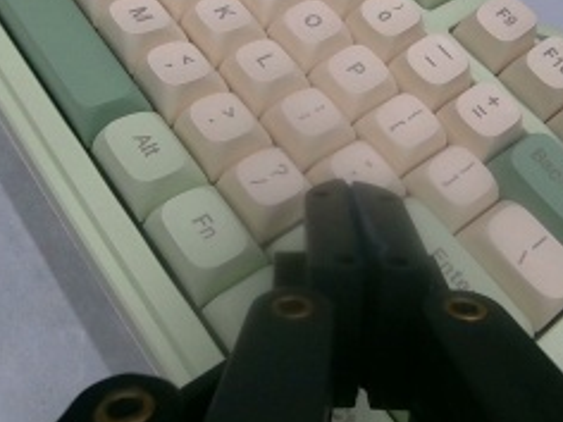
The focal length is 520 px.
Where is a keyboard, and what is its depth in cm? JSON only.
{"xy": [218, 65], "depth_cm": 13.2}
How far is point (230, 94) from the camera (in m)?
0.123
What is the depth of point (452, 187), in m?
0.119
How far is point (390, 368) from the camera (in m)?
0.078
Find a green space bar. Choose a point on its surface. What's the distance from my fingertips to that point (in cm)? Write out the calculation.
Where the fingertips would meet: at (344, 252), depth ≈ 11.2 cm
Green space bar: at (89, 84), depth ≈ 11.9 cm
Ahead = object depth - fingertip depth = 11.9 - 11.2 = 0.7 cm
Right of the fingertips ≈ -5.8 cm
Down from the fingertips ≈ -3.8 cm
Total distance = sqrt(ahead^2 + right^2 + down^2) = sqrt(0.7^2 + (-5.8)^2 + (-3.8)^2) = 7.0 cm
